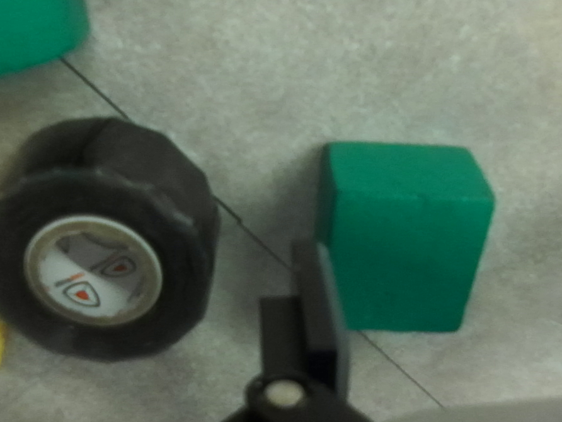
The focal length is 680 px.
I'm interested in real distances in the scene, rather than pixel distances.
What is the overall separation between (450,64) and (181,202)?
70mm

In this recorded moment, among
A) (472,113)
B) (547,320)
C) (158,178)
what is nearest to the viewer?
(158,178)

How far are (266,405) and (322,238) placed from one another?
6.7 cm

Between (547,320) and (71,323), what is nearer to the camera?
(71,323)

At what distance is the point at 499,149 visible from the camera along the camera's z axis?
0.174 meters

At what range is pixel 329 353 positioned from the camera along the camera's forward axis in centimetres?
11.2

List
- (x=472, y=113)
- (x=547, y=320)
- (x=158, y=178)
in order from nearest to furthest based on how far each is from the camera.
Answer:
1. (x=158, y=178)
2. (x=472, y=113)
3. (x=547, y=320)

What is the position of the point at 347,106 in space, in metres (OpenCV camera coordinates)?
(0.016, -0.025, 0.166)

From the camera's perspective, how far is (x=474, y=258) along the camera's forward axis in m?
0.158

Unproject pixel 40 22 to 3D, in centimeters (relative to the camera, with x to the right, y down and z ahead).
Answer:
(-4.3, -3.4, 12.4)

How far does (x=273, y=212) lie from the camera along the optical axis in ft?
0.598

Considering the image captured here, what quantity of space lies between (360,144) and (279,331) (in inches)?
2.45

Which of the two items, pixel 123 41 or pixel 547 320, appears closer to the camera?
pixel 123 41

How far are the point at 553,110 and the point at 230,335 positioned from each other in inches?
4.31

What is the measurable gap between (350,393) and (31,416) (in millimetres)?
157

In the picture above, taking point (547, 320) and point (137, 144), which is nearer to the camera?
point (137, 144)

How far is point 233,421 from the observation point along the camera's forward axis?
10.8cm

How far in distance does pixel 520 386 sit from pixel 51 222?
0.157m

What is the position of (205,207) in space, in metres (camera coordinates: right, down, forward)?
(-0.018, -0.001, 0.160)

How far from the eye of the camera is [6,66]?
124 mm

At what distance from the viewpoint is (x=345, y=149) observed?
16.7 cm

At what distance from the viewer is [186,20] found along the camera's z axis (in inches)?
6.10

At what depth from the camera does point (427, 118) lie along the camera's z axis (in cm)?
16.8
